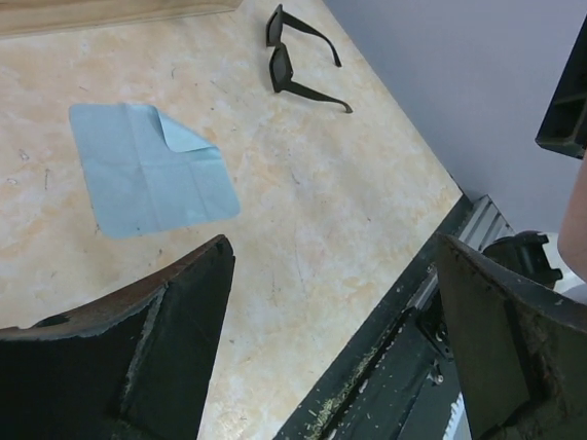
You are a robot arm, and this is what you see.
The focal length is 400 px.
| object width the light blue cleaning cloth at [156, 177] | 5 inches |
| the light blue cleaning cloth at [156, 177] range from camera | 15 inches |
